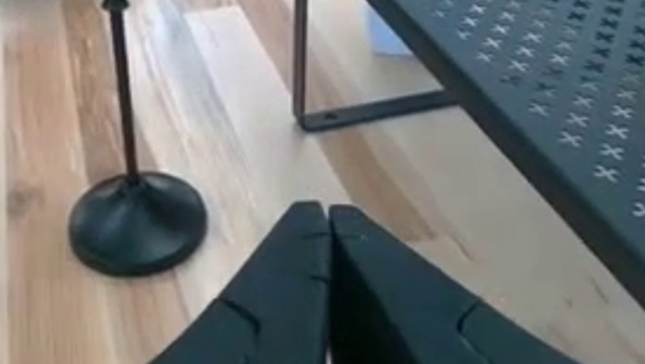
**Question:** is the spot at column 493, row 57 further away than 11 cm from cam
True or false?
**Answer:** true

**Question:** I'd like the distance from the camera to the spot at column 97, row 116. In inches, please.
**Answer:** 17.8

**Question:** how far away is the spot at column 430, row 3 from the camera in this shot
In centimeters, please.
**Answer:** 28.6

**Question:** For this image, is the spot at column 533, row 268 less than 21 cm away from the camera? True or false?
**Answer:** false

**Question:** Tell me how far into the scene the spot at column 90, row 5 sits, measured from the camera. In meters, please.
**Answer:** 0.558

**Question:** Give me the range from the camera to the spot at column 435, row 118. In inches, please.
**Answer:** 18.3

